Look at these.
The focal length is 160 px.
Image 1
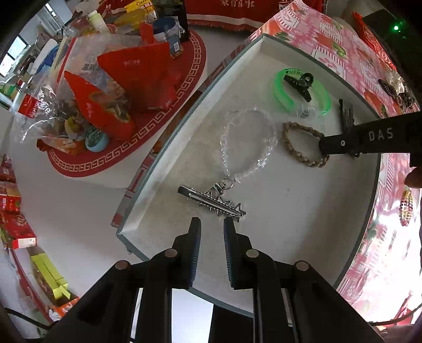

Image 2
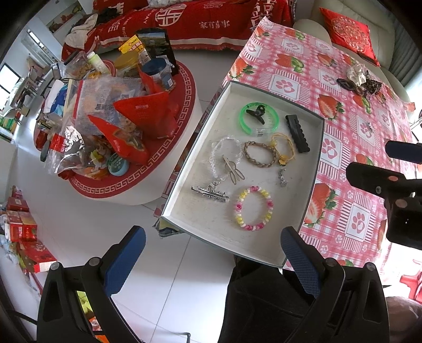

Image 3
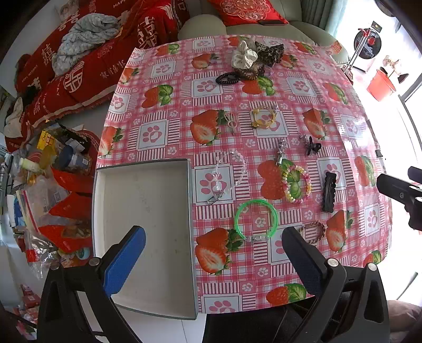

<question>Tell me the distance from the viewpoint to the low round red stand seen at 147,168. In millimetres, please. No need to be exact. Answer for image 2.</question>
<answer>518 mm.</answer>
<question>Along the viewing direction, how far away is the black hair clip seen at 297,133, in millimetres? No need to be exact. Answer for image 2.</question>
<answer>278 mm.</answer>
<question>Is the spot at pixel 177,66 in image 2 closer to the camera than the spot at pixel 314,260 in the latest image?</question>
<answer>No.</answer>
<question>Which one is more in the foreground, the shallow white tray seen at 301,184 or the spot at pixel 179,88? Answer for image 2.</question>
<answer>The shallow white tray seen at 301,184.</answer>
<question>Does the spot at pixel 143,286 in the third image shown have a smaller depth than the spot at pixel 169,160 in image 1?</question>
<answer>No.</answer>
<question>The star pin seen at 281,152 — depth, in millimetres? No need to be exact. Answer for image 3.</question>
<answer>289 mm.</answer>
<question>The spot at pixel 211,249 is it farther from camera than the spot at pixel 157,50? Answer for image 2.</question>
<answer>Yes.</answer>
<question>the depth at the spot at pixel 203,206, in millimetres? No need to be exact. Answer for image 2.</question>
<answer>271 mm.</answer>
